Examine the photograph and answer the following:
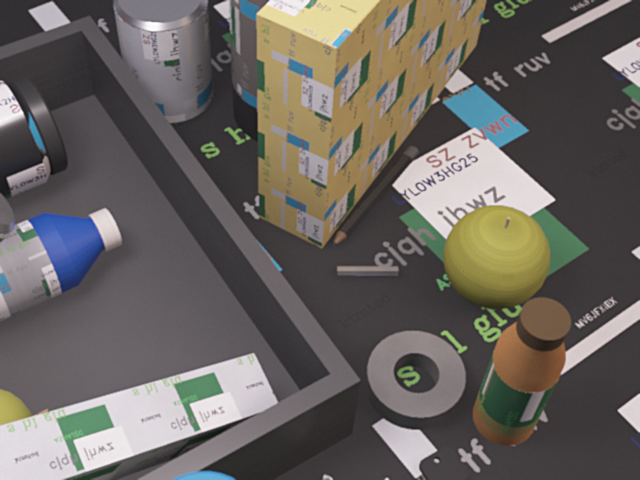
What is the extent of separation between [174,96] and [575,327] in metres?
0.37

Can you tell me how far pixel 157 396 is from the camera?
57.6cm

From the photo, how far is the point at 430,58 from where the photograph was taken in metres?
0.78

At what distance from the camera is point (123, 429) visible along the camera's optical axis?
553 millimetres

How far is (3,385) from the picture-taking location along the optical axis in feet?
2.18

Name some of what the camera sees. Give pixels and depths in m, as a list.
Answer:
- pencil (376, 195): 0.774 m
- can (168, 53): 0.759 m

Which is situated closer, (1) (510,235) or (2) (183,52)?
(1) (510,235)

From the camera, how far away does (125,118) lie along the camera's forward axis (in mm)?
778

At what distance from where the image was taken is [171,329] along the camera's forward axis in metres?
0.70

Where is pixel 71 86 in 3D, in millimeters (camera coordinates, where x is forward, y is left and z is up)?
(818, 212, 131)

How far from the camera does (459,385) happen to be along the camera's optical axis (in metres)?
0.66

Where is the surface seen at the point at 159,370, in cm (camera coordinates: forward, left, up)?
(67.6, 11.3, -9.2)

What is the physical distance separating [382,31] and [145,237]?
0.25 meters

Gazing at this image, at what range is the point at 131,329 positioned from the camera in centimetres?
69.6

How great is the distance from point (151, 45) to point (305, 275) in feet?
0.71

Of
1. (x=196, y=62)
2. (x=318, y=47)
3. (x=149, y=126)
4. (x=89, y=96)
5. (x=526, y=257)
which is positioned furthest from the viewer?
(x=89, y=96)

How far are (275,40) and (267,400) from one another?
0.757 feet

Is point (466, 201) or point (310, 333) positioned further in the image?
point (466, 201)
